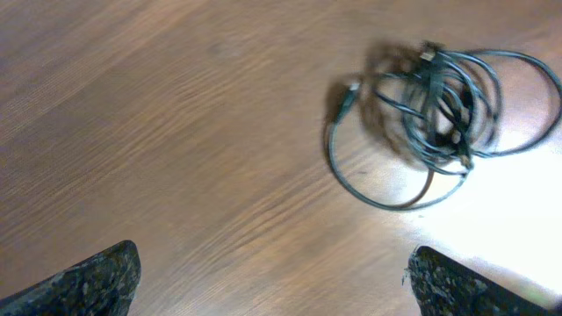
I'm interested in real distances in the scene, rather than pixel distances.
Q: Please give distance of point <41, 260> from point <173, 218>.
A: 166 millimeters.
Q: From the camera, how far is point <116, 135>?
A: 340 millimeters.
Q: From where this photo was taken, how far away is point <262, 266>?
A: 353 millimeters.
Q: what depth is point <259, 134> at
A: 348 millimeters.
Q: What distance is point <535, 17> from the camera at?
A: 360 millimeters.
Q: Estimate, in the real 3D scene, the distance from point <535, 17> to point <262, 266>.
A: 467 millimeters.
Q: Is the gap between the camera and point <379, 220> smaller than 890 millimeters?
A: Yes.
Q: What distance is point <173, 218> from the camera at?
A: 346 millimeters.
